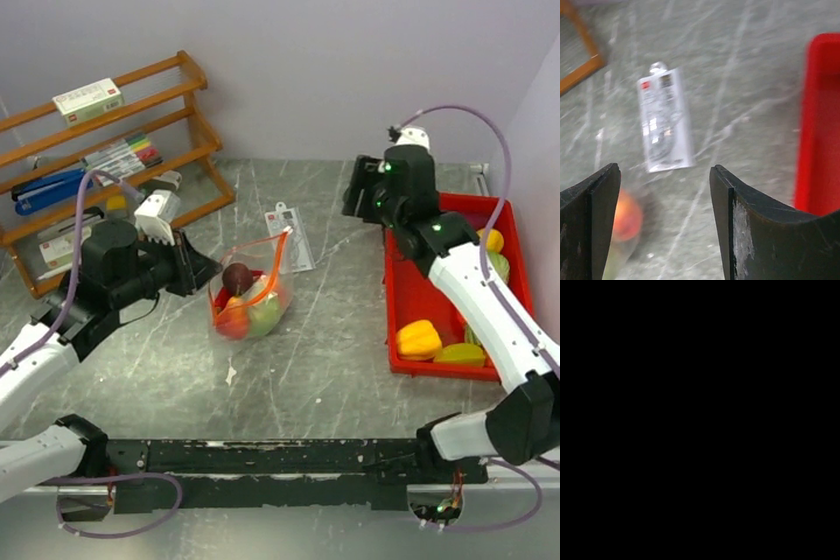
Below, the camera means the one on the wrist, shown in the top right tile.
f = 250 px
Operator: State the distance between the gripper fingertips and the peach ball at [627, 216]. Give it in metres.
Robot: 0.249
